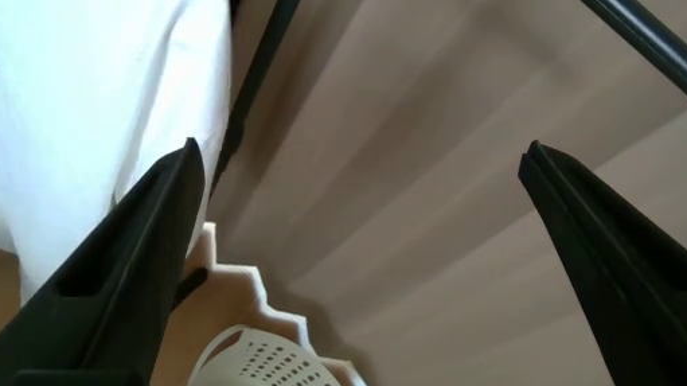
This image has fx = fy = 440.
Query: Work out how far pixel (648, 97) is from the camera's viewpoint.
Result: 0.487 metres.
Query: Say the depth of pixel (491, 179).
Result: Estimated at 0.660 metres.
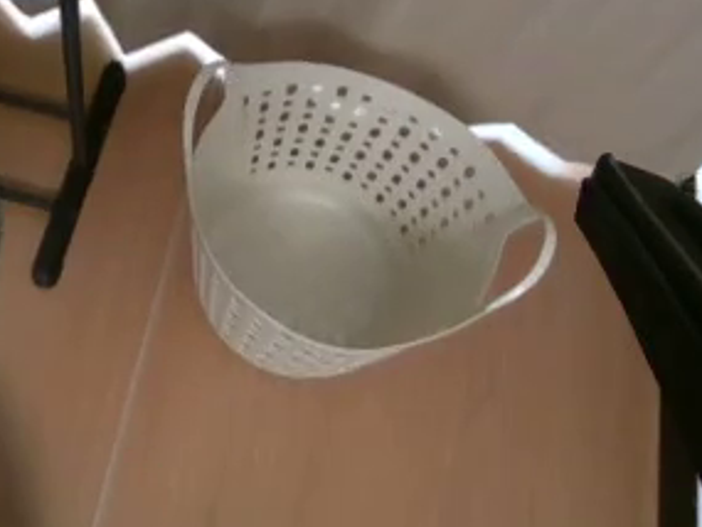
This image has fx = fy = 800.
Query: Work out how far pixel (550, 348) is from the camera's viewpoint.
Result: 1.358 metres.
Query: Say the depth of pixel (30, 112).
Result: Estimated at 1.213 metres.
